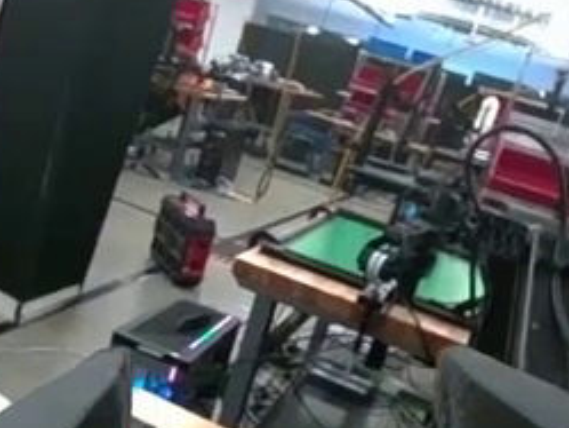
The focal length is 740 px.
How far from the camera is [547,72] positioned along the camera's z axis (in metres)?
5.36

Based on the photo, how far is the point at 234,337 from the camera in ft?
7.27

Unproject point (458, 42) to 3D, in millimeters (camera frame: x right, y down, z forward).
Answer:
(1231, -1222, 5496)

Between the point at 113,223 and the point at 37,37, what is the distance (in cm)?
208.2

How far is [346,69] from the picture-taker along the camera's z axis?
5.77 m

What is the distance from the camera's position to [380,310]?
1859mm

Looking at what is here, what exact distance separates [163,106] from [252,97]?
2.318ft

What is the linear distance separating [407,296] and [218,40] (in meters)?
4.42

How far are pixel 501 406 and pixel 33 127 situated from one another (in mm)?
3217

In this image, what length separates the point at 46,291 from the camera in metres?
3.28

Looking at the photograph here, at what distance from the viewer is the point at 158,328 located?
2.04m

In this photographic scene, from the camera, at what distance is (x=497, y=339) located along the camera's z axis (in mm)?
695

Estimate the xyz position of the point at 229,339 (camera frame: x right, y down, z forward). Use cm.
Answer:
(-16.6, 37.4, 217.3)

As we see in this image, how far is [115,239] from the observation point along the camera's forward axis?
4738 mm

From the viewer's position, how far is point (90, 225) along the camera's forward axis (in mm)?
3431

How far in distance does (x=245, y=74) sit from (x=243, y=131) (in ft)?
1.45

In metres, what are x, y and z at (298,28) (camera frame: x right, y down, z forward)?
(0.090, -1.420, 5.823)
